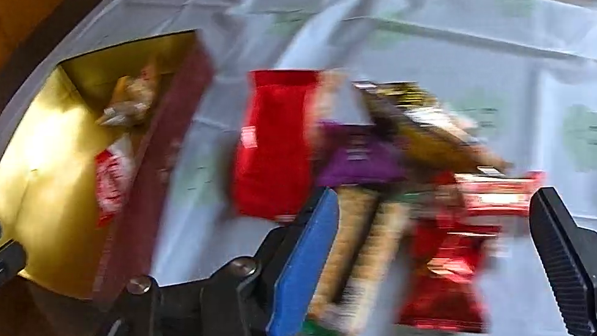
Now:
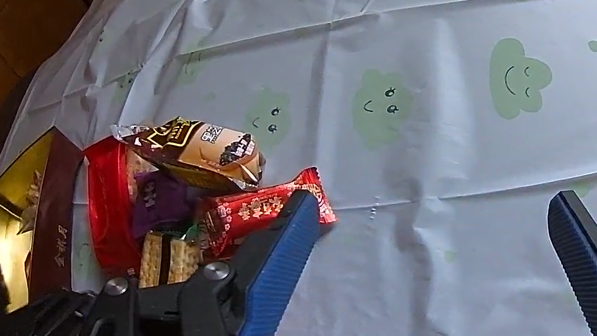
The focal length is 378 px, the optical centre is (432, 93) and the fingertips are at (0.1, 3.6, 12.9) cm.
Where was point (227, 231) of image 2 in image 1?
[467, 209]
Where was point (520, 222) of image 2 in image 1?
out of view
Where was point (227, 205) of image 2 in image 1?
[470, 184]
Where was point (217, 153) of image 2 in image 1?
[457, 132]
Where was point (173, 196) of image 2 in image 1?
[384, 157]
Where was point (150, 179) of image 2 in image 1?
[358, 132]
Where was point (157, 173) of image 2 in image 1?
[367, 128]
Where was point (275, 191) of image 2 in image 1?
[515, 183]
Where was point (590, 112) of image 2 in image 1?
out of view
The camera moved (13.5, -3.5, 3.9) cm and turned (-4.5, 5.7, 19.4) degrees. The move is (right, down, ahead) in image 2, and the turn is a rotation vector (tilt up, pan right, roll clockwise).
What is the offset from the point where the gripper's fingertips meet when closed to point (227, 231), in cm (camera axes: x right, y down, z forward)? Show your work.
Same point in image 1: (467, 209)
Lens distortion: too large to triangulate
Depth ≈ 18.1 cm
Right of the camera ≈ -11.6 cm
Down from the camera ≈ 7.8 cm
Offset = (right, down, depth) - fingertips = (-11.6, 7.8, 18.1) - (0.1, 3.6, 12.9) = (-11.7, 4.2, 5.2) cm
Would closing now pinch that exact spot? no
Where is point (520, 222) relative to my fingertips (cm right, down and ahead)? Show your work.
Same point in image 1: out of view, so can't triangulate
Depth ≈ 19.8 cm
Right of the camera ≈ 4.9 cm
Down from the camera ≈ 7.2 cm
Offset = (right, down, depth) - fingertips = (4.9, 7.2, 19.8) - (0.1, 3.6, 12.9) = (4.8, 3.6, 6.9) cm
Would closing now pinch that exact spot? no
